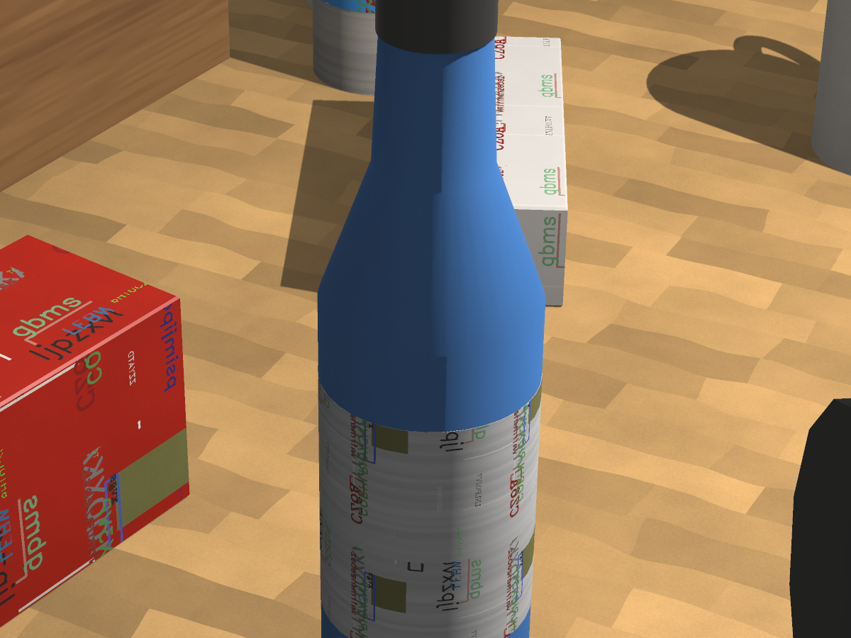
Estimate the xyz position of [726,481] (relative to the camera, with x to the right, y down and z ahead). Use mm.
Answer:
(101, 55, 763)

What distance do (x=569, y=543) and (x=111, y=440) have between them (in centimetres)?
15.1

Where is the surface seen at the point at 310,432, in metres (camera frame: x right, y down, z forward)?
(-0.040, 0.039, 0.785)

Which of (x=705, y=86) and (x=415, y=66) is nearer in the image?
(x=415, y=66)

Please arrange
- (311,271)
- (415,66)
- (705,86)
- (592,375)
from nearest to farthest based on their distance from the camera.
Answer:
(415,66) < (592,375) < (311,271) < (705,86)

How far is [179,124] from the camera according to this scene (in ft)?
3.242

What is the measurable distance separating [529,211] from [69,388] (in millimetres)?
223

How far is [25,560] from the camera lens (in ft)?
2.263

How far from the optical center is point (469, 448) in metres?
0.585

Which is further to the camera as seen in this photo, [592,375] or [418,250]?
[592,375]

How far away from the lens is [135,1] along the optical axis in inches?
38.32

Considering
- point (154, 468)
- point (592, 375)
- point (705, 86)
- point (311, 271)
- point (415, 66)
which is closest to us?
point (415, 66)

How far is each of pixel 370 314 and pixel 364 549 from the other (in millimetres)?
72

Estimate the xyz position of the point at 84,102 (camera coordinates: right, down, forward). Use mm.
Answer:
(-145, -92, 963)

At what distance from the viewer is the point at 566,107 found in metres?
1.008

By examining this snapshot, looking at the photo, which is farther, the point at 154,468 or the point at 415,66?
the point at 154,468

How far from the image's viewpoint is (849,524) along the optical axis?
499 millimetres

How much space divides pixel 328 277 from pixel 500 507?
77mm

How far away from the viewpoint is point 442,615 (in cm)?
61.1

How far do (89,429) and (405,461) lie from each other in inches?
5.77

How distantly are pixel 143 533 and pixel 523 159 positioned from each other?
0.752ft

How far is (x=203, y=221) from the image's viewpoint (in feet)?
2.996

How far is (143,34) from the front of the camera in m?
0.985
